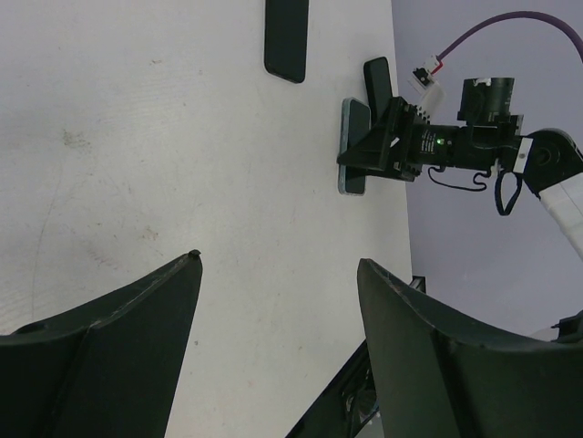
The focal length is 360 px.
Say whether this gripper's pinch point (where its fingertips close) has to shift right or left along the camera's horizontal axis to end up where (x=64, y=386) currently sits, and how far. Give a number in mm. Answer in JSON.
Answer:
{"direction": "left", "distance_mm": 35}

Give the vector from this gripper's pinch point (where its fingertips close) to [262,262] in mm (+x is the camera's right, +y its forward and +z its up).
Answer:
(-28, 290, -31)

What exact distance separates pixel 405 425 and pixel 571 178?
433mm

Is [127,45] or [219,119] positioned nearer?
[127,45]

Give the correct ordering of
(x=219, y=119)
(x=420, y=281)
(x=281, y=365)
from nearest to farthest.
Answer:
1. (x=219, y=119)
2. (x=281, y=365)
3. (x=420, y=281)

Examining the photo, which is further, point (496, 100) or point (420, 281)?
point (420, 281)

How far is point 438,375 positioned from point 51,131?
29.2 cm

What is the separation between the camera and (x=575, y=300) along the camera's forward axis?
2.340ft

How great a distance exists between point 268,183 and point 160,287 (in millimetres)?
336

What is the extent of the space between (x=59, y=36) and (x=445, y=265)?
0.83 m

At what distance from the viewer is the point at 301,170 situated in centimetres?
48.7

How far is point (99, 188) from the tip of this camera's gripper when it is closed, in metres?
0.21

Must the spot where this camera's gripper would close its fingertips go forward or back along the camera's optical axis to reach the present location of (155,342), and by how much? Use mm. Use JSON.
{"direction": "back", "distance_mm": 45}

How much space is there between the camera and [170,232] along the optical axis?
338 millimetres

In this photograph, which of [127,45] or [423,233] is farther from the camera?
[423,233]

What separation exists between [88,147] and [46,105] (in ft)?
0.13

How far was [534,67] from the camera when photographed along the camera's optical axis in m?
0.61

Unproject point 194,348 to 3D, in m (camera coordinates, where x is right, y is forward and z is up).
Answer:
(-0.098, 0.369, -0.129)

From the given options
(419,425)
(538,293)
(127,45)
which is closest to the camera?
(419,425)

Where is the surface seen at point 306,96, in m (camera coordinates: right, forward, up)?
(0.023, 0.484, 0.171)

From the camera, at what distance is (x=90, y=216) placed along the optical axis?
0.28 meters

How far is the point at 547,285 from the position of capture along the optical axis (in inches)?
28.85

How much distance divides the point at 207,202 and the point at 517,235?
26.03 inches

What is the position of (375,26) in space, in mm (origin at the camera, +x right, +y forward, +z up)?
(151, 624, 344)

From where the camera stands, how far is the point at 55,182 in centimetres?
26.1

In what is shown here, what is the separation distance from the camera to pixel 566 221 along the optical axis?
410mm

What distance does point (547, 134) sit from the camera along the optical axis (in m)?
0.40
